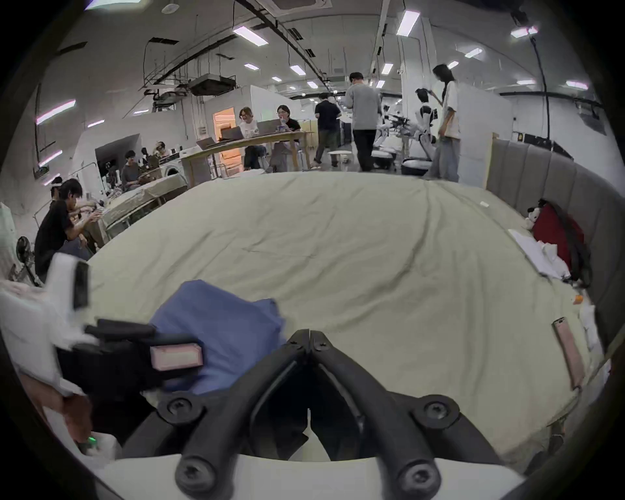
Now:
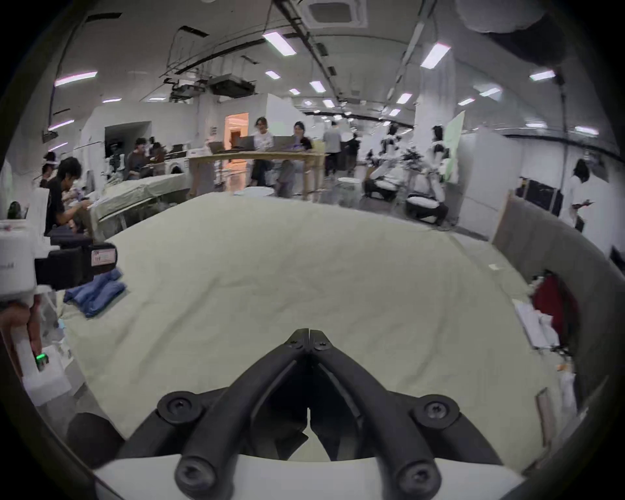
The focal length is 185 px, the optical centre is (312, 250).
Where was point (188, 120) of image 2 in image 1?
[176, 125]
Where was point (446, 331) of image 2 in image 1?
[427, 251]
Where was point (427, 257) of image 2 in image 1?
[409, 198]
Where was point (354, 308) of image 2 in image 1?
[326, 237]
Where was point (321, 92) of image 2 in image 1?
[303, 75]
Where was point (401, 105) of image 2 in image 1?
[386, 76]
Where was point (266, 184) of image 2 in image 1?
[260, 170]
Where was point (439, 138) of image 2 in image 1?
[425, 100]
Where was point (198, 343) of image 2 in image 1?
[185, 280]
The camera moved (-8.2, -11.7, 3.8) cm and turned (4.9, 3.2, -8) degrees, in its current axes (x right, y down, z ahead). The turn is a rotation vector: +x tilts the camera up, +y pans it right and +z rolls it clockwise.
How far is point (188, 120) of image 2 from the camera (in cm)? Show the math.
Match in image 1: (176, 125)
Lens distortion: too large to triangulate
Depth: about 491.1 cm
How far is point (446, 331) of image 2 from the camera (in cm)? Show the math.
Match in image 1: (427, 251)
Lens distortion: too large to triangulate
Depth: about 32.2 cm
